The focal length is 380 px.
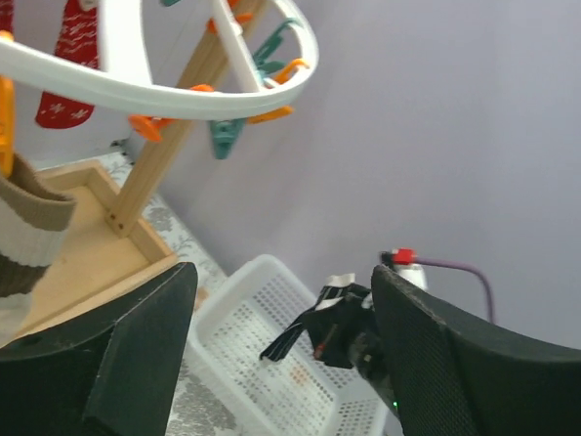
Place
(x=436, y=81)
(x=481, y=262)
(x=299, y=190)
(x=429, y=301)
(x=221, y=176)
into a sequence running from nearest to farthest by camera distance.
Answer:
(x=429, y=301)
(x=436, y=81)
(x=481, y=262)
(x=299, y=190)
(x=221, y=176)

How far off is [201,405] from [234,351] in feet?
0.36

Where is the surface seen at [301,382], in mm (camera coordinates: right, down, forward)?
(20, 308, 710)

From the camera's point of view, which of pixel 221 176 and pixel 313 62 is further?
pixel 221 176

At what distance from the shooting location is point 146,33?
0.67 m

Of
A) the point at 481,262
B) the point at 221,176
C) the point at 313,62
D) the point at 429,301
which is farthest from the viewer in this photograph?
the point at 221,176

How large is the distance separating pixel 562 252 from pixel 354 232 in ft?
0.95

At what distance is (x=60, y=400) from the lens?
62 mm

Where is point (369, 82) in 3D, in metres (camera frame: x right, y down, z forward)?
(0.115, -0.196, 0.561)

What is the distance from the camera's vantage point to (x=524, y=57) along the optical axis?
46.4cm

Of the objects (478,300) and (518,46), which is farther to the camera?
(478,300)

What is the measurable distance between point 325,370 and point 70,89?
2.284ft

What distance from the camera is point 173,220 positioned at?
0.77m

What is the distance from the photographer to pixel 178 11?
662 mm

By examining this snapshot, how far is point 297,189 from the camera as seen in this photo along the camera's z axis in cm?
67.4

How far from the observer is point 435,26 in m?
0.50

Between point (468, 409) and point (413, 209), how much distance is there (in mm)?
543

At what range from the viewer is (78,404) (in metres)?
0.07

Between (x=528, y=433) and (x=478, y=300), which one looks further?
(x=478, y=300)

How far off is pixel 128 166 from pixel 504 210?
2.244ft

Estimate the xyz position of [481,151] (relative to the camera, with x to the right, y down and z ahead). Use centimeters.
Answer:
(25.7, -9.0, 51.8)

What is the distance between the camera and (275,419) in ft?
2.07

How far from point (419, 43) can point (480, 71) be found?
3.46 inches
